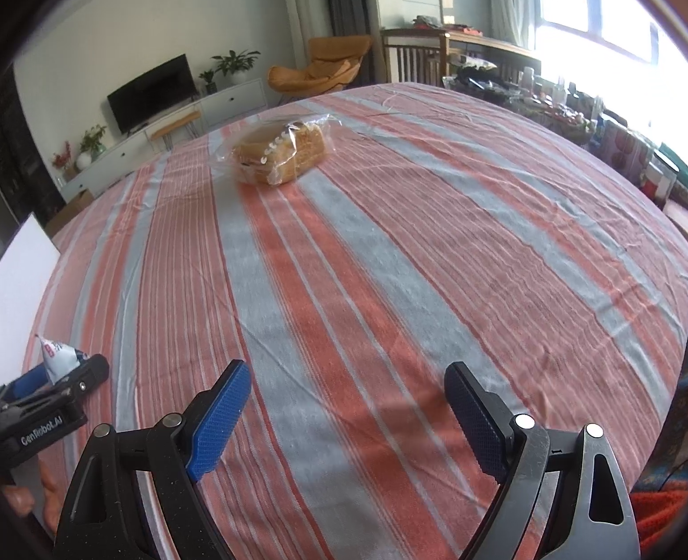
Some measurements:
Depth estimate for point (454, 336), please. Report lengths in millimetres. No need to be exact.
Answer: 129
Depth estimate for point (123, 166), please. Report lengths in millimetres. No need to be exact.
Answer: 1851
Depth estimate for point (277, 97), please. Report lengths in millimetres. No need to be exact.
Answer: 2205
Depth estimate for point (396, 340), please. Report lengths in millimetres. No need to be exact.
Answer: 133
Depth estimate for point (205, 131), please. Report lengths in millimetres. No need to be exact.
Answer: 2092
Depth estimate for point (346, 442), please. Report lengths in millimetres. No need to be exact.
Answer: 103
